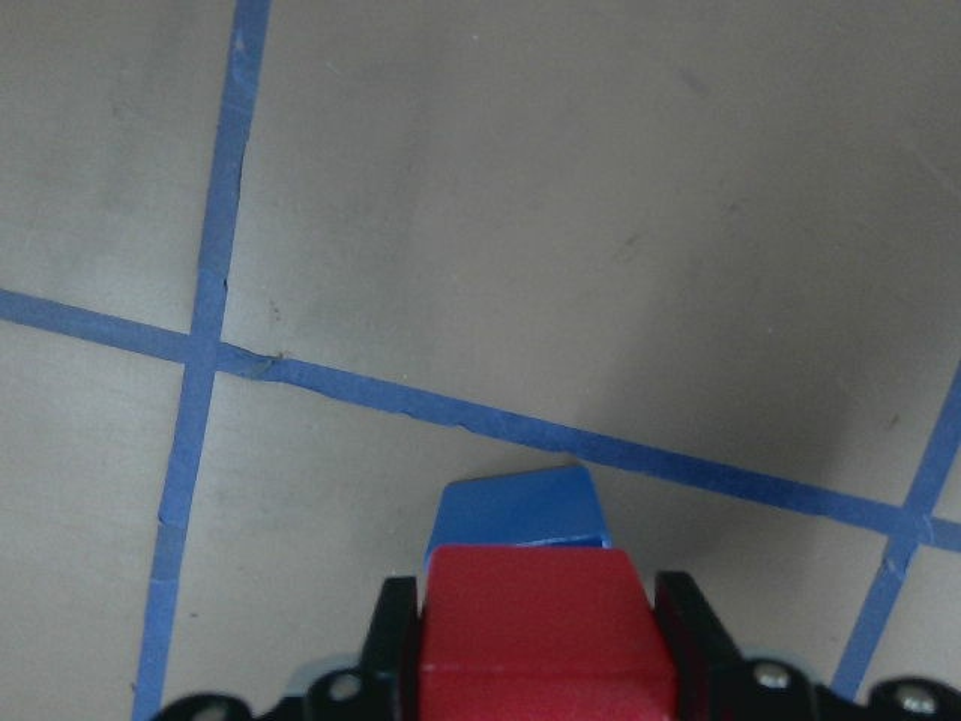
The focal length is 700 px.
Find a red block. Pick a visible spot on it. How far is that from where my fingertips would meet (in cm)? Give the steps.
Where the fingertips would meet: pixel (534, 612), depth ~ 16.0 cm
Red block: pixel (538, 634), depth ~ 14.1 cm
Forward = object depth - fingertip depth = 14.1 - 16.0 = -1.9 cm
Right of the fingertips ~ -0.1 cm
Down from the fingertips ~ -0.2 cm
Total distance = sqrt(forward**2 + right**2 + down**2) = sqrt((-1.9)**2 + (-0.1)**2 + (-0.2)**2) = 1.9 cm
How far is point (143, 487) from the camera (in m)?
0.236
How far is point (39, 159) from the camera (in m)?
0.214
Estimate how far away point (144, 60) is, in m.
0.207
